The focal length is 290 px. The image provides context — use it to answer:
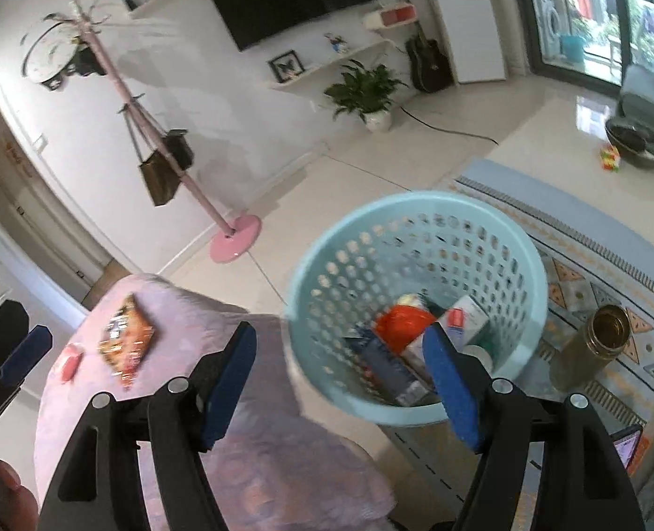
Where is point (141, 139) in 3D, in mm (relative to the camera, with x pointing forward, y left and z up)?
(1136, 949, 625)

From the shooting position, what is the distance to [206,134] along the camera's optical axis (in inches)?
56.78

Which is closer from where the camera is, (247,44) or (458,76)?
(247,44)

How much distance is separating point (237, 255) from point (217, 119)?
0.80 metres

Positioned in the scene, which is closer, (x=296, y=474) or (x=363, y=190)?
(x=296, y=474)

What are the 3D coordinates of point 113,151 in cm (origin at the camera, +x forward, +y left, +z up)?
(116.2, 117.7, 60.5)

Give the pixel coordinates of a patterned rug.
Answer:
(601, 281)

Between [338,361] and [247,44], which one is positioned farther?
[247,44]

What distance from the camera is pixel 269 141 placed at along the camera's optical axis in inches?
65.60

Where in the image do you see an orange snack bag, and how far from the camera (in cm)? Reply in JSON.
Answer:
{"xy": [125, 339], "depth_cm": 24.6}

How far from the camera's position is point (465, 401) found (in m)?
0.07

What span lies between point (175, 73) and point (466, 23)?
6.791 feet

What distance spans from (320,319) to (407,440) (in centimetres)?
27.9

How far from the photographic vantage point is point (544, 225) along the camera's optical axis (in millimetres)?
502

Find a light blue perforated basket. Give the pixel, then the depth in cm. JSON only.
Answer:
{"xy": [521, 253], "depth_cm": 23.9}

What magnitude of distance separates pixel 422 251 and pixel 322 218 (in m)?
1.10

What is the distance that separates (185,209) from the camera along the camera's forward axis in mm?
1580

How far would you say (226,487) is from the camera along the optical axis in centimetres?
13.3

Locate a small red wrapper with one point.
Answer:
[69,361]

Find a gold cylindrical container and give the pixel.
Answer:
[596, 346]

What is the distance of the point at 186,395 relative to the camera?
2.65 inches

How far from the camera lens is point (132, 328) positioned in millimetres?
247
